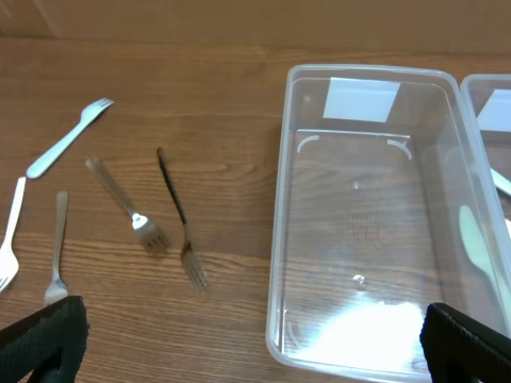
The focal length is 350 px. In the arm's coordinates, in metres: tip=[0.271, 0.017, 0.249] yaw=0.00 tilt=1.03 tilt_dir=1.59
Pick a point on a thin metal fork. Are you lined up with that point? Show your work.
Thin metal fork: at (193, 266)
Spot straight below the gripper: below the image
Gap right in the image ≈ -0.073 m
Gap up in the image ≈ 0.113 m
Image right, in the arm's axes = (cos(yaw), sin(yaw)) = (cos(0.00), sin(0.00)) = (1.000, 0.000)
Image up, in the arm's axes = (-sin(yaw), cos(yaw)) = (0.000, 1.000)
Move = gap right · image right + gap up · image up = -0.073 · (1.000, 0.000) + 0.113 · (0.000, 1.000) = (-0.073, 0.113) m
New position = tip + move = (0.271, 0.017) + (-0.073, 0.113) = (0.198, 0.130) m
Distance to move = √((-0.073)² + 0.113²) = 0.135 m
Lined up (within 0.02 m)? 0.135 ≥ 0.02, so no
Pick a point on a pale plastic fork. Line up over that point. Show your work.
Pale plastic fork: at (5, 265)
Spot straight below the gripper: below the image
Gap right in the image ≈ -0.281 m
Gap up in the image ≈ 0.113 m
Image right, in the arm's axes = (cos(yaw), sin(yaw)) = (cos(0.00), sin(0.00)) = (1.000, 0.000)
Image up, in the arm's axes = (-sin(yaw), cos(yaw)) = (0.000, 1.000)
Move = gap right · image right + gap up · image up = -0.281 · (1.000, 0.000) + 0.113 · (0.000, 1.000) = (-0.281, 0.113) m
New position = tip + move = (0.271, 0.017) + (-0.281, 0.113) = (-0.010, 0.130) m
Distance to move = √((-0.281)² + 0.113²) = 0.303 m
Lined up before the move (within 0.02 m)? 0.303 ≥ 0.02, so no
